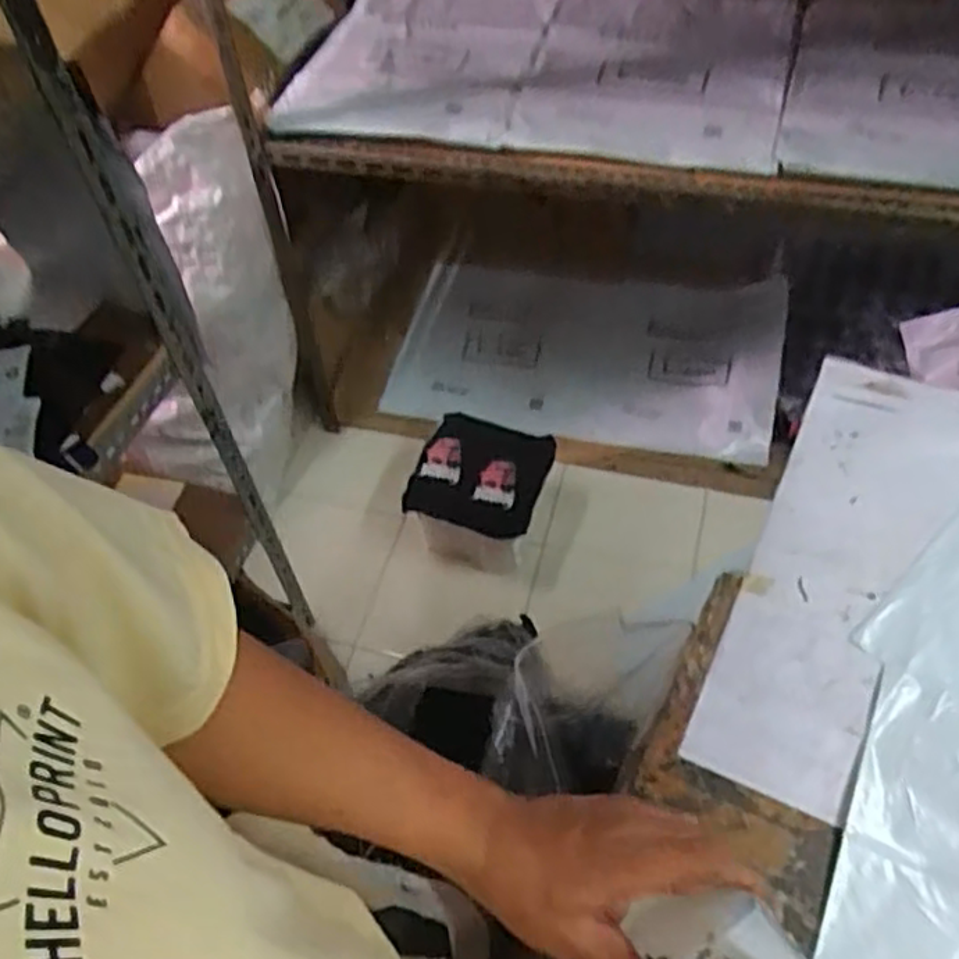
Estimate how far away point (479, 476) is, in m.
1.583
